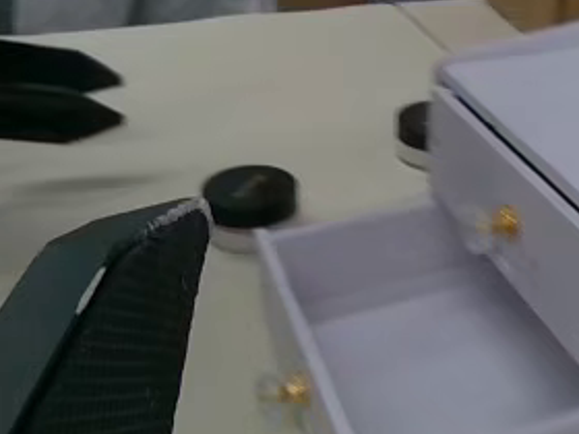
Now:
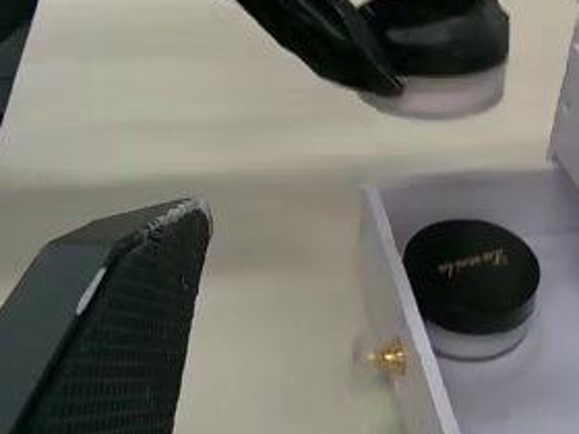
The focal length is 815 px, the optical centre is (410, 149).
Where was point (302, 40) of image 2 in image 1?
moved
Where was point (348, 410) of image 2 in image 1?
out of view
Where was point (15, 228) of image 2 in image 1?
out of view
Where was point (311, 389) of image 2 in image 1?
out of view
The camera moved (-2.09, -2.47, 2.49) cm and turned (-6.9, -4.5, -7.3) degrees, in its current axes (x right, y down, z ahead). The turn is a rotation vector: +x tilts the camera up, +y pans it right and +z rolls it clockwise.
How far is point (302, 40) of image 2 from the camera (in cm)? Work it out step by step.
In image 1: it moved, so can't triangulate
Depth ≈ 26.4 cm
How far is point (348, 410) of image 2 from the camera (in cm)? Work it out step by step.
In image 1: out of view, so can't triangulate
Depth ≈ 30.3 cm
